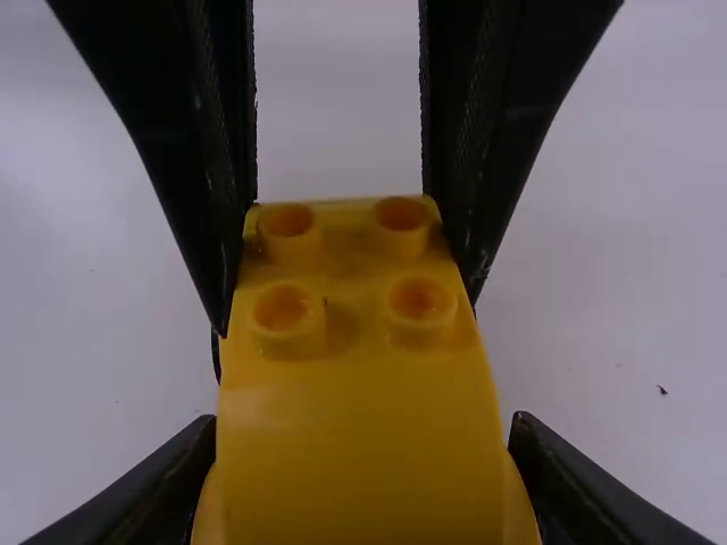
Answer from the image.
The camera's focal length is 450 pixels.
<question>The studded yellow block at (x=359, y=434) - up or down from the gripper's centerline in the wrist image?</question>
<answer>Up, as the camera sees it.</answer>
